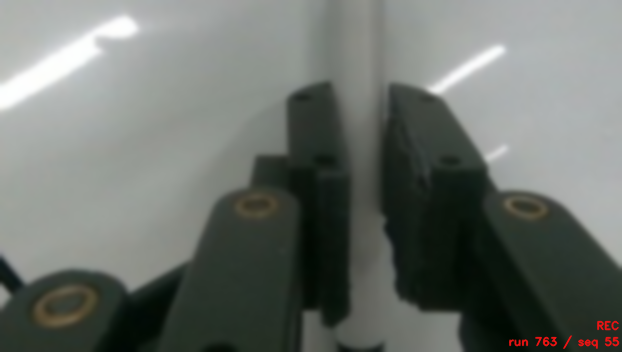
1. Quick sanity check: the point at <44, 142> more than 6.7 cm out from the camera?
yes
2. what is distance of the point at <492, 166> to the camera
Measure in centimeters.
Roughly 11.7 cm from the viewpoint.
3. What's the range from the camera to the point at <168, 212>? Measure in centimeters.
Maybe 10.4 cm.
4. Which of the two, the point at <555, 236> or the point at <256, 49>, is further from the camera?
It's the point at <256, 49>.
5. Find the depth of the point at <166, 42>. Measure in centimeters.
The camera is 9.8 cm from the point at <166, 42>.
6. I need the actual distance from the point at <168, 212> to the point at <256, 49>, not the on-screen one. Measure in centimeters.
I get 3.6 cm.
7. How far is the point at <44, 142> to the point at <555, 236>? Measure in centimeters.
~8.7 cm
